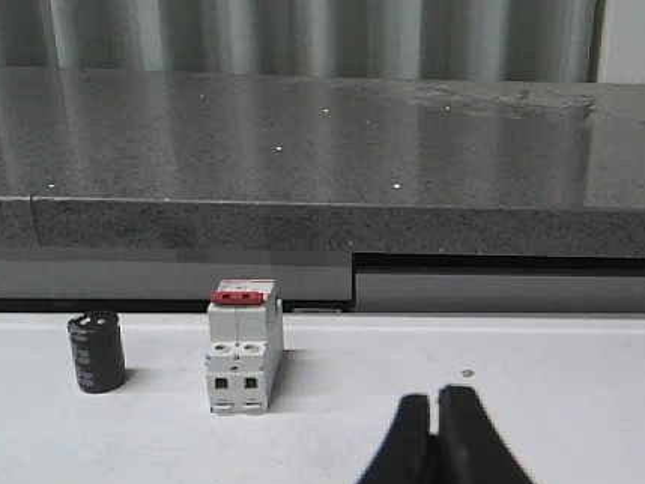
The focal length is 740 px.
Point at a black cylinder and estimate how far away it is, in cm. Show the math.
Location: (93, 331)
Edges: (91, 311), (102, 391)
Apparent span = sqrt((102 - 91)**2 + (391 - 311)**2) = 81 px
Actual span ~ 5.2 cm
Depth = focal length * actual span / apparent span = 740 * 5.2 / 81 = 47.5 cm
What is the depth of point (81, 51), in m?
1.073
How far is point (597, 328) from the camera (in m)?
0.583
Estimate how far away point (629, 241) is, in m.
0.561
